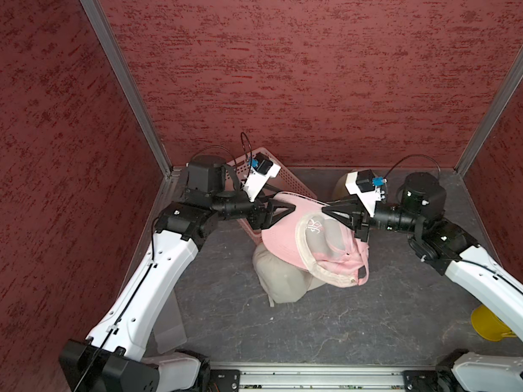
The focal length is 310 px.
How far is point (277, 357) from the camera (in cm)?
80.1
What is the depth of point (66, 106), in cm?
73.9
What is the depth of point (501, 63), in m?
0.937
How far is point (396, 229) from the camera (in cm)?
59.4
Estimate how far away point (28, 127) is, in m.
0.630
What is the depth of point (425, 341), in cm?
83.0
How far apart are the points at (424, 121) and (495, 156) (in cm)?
26.8
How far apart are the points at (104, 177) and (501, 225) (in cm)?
125.8
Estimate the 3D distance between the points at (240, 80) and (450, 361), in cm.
94.2
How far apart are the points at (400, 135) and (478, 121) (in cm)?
26.7
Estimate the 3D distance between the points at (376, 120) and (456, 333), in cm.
71.1
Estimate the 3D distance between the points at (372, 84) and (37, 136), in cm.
88.8
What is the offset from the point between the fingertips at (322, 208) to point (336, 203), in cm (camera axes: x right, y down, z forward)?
2.7, -1.2, -1.9
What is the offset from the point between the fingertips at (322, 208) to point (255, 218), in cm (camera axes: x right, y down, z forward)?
-13.8, 1.9, -3.4
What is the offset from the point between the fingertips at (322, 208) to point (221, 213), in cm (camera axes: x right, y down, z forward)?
-19.9, 0.7, -5.8
